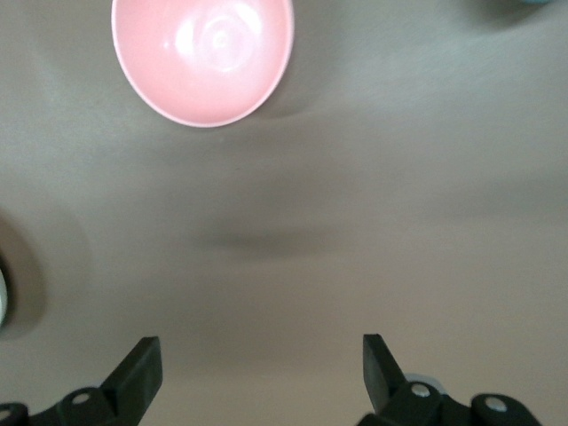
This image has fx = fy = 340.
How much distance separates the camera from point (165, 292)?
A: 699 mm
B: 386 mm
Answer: B
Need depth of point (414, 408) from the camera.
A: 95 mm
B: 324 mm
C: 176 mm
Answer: A
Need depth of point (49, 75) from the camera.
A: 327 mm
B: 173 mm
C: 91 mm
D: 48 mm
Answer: A
